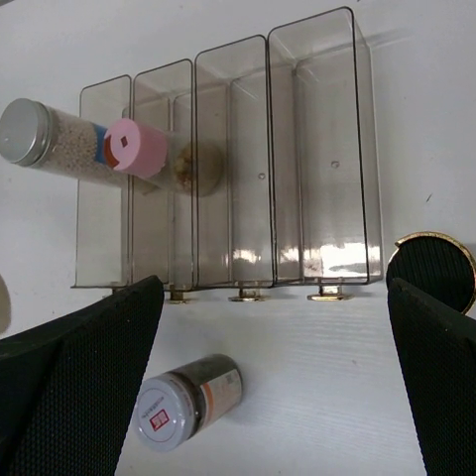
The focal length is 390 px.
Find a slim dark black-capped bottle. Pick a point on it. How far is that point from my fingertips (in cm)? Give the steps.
Where the fingertips would meet: at (274, 285), depth ≈ 14.9 cm
Slim dark black-capped bottle: at (209, 393), depth ≈ 35.0 cm
Forward = object depth − fingertip depth = 35.0 − 14.9 = 20.1 cm
Right of the fingertips ≈ -6.6 cm
Down from the fingertips ≈ 12.4 cm
Straight-line distance = √(forward² + right² + down²) = √(20.1² + (-6.6)² + 12.4²) = 24.5 cm
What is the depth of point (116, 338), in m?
0.111
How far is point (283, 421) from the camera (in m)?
0.381
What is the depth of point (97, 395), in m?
0.100
